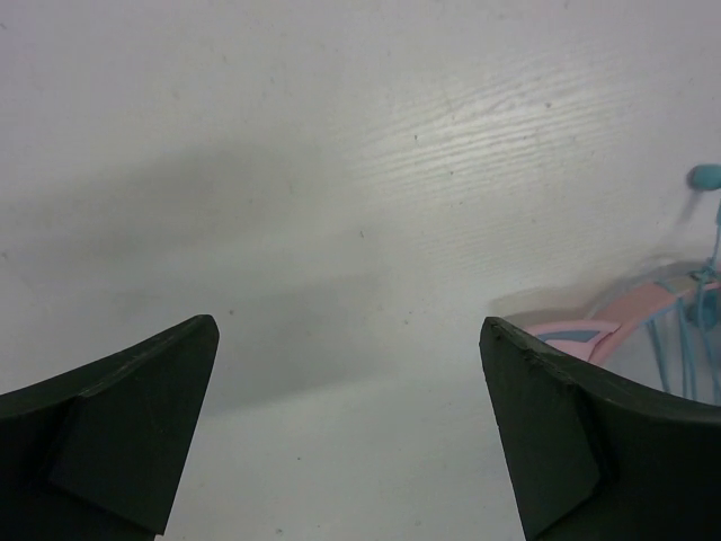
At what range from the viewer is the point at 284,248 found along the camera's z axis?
0.247 metres

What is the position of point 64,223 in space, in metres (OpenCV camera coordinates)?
(-0.162, -0.025, 0.236)

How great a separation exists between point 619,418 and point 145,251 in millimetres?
239

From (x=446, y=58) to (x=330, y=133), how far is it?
7.3 cm

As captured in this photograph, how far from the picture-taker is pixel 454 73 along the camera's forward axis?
0.767 feet

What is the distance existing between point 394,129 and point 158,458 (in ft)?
0.627

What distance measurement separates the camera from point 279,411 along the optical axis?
0.267 meters

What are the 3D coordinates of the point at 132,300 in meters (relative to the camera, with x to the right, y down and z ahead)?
(-0.131, 0.018, 0.247)

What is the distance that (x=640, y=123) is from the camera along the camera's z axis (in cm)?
24.6

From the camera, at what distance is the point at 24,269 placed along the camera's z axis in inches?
9.42

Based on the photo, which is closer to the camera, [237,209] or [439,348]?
[237,209]

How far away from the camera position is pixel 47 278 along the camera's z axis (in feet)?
0.791

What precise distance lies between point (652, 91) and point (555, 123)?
57mm

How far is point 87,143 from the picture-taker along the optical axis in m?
0.229

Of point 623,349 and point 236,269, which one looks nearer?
point 236,269

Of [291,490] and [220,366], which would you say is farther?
[291,490]

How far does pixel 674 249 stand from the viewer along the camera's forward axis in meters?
0.263
